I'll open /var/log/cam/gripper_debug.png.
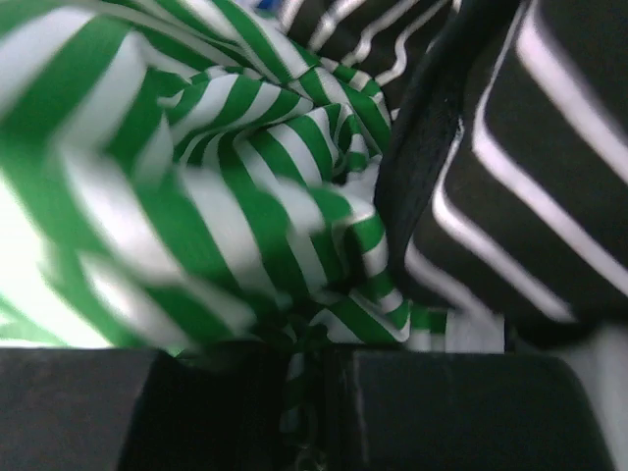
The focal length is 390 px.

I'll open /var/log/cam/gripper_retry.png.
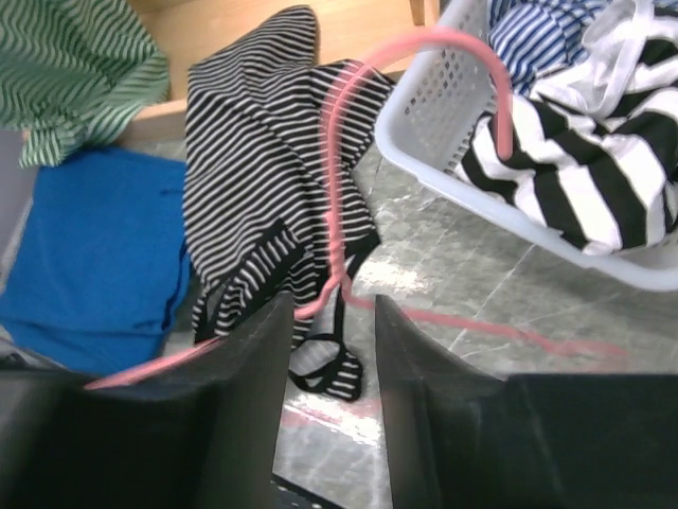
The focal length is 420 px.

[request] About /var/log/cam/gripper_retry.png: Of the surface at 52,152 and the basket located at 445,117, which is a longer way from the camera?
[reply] The surface at 52,152
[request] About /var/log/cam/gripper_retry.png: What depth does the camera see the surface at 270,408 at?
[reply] Roughly 0.111 meters
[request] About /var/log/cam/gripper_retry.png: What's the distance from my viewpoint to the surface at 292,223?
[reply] Roughly 0.450 meters
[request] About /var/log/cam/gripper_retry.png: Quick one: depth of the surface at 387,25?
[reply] Roughly 0.502 meters
